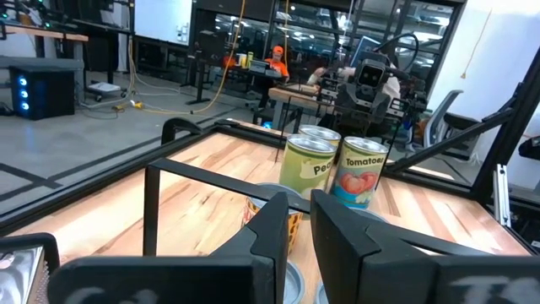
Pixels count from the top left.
Operator: Tell me the distance between the camera and the spot at pixel 490,201. Measure in feet. Tell me briefly.
Robot: 2.2 feet or so.
Operator: checking depth order, the spot at pixel 480,84 or the spot at pixel 366,78 nearer the camera? Tell me briefly.
Robot: It looks like the spot at pixel 366,78 is nearer.
Operator: In this picture, how far from the camera is the spot at pixel 336,38? Measure in feet. Tell me briefly.
Robot: That's 14.4 feet.
